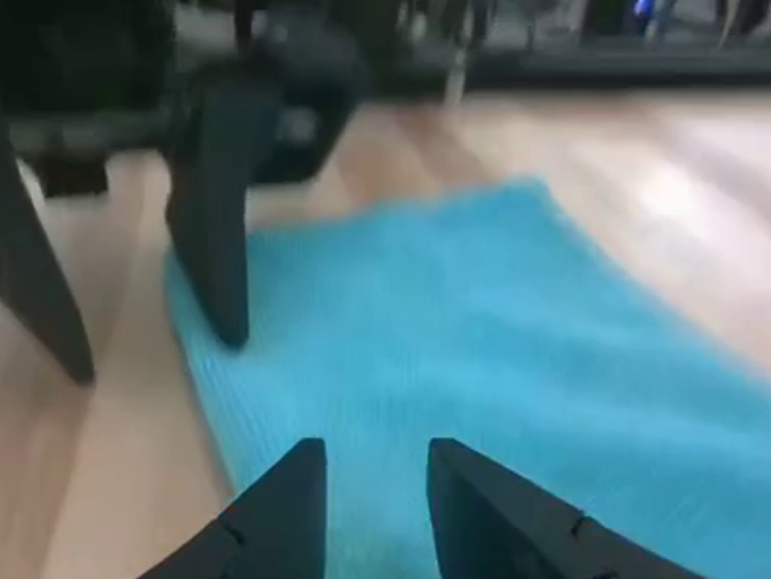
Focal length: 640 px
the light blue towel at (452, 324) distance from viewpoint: 19.7 centimetres
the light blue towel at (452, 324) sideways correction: right: 3.1 centimetres
